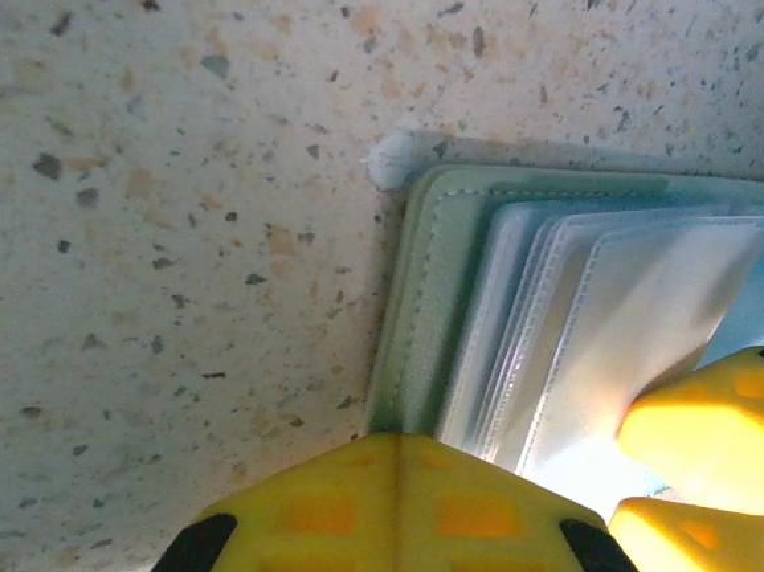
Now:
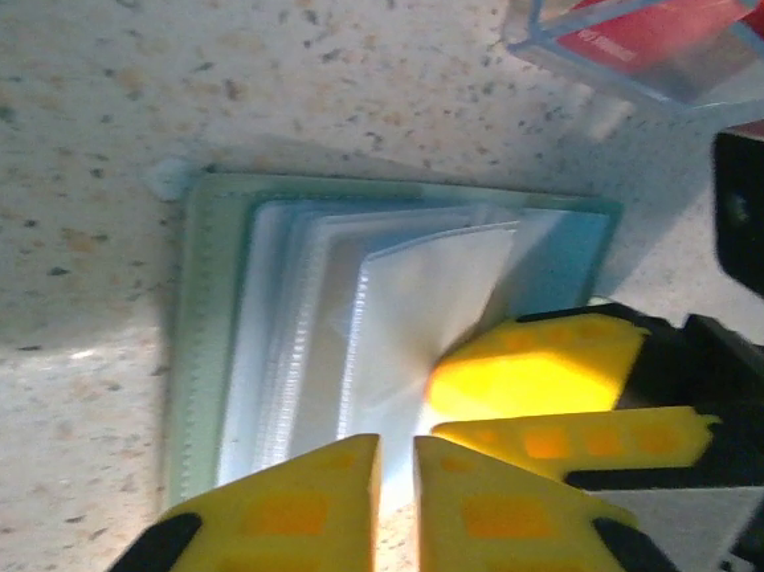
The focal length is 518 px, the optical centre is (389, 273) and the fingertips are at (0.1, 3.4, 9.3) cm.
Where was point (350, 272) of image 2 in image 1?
[573, 285]
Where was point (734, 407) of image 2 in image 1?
out of view
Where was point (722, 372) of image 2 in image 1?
out of view
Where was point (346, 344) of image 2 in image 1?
[550, 366]
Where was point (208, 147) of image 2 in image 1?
[442, 119]
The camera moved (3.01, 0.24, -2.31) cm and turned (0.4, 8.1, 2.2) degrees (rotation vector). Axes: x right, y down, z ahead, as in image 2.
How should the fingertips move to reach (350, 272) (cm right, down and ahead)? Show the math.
Same point in image 1: (573, 285)
Lens distortion: small
Without the rotation = (573, 285) rotated by (-0.4, -8.1, -2.2) degrees = (494, 283)
Shift in x = 494 - 350 = 144 px
Pixels from centre = 494 - 389 = 105 px
Depth = (focal length · move right - pixels from centre · move ahead) / shift = (518 · 3.01 - 105 · (-2.31)) / 144 = (1559.18 - (-242.55)) / 144 = 1801.73 / 144 = 12.5 cm
Right of the camera = (x - centre x) · depth / focal length = (350 - 389) · 12.5 / 518 = -0.9 cm
Down from the camera = (y - centre y) · depth / focal length = (272 - 273) · 12.5 / 518 = 0.0 cm
Offset = (right, down, depth) - fingertips = (-0.9, 0.0, 12.5) - (0.1, 3.4, 9.3) = (-1.0, -3.4, 3.2) cm
Between the fingers? no
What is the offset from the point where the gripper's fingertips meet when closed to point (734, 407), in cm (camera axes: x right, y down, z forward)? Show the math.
Same point in image 1: out of view, so can't triangulate
Depth by eye ≈ 11.6 cm
Right of the camera = (x - centre x) · depth / focal length = (734 - 389) · 11.6 / 518 = 7.7 cm
Down from the camera = (y - centre y) · depth / focal length = (407 - 273) · 11.6 / 518 = 3.0 cm
Offset = (right, down, depth) - fingertips = (7.7, 3.0, 11.6) - (0.1, 3.4, 9.3) = (7.6, -0.4, 2.3) cm
Between the fingers? no
